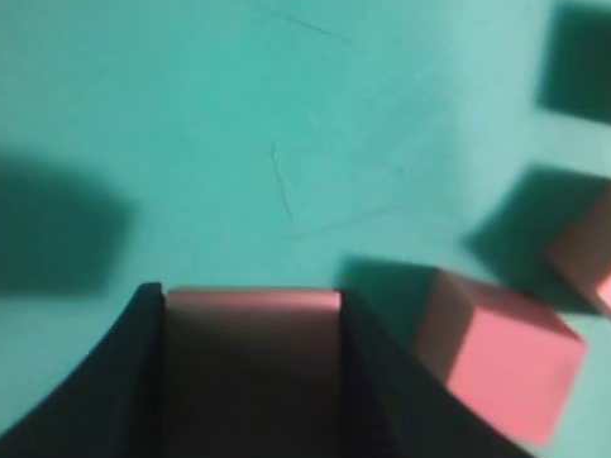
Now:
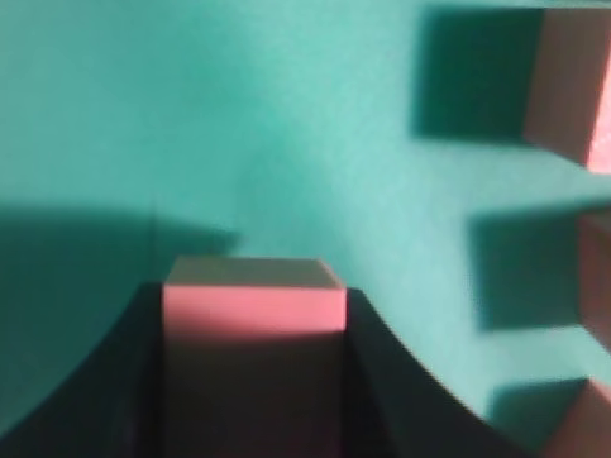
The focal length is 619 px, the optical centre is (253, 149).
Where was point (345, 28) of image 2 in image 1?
out of view
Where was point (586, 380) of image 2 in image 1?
[609, 183]
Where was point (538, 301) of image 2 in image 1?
[590, 97]
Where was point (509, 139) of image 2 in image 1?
out of view
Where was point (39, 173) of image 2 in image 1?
out of view
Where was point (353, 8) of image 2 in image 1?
out of view
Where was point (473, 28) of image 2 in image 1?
out of view
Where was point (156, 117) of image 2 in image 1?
out of view
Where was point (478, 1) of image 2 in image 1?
out of view
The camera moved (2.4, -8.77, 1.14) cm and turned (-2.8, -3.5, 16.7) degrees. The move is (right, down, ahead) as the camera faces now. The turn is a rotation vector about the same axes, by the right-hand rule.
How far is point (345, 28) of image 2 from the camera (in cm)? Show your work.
Same point in image 1: out of view, so can't triangulate
Depth ≈ 14.1 cm
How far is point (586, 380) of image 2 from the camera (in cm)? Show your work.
Same point in image 1: (609, 183)
Lens distortion: small
With the camera's turn undone = (609, 183) rotated by (2.8, 3.5, -16.7) degrees = (652, 40)
Shift in y = 40 - 380 = -340 px
Pixels from centre = 40 - 149 = -109 px
Depth = (focal length * move down - pixels from centre * move ahead) / shift = (619 * (-8.77) - (-109) * 1.14) / (-340) = (-5428.63 - (-124.26)) / (-340) = -5304.37 / (-340) = 15.6 cm
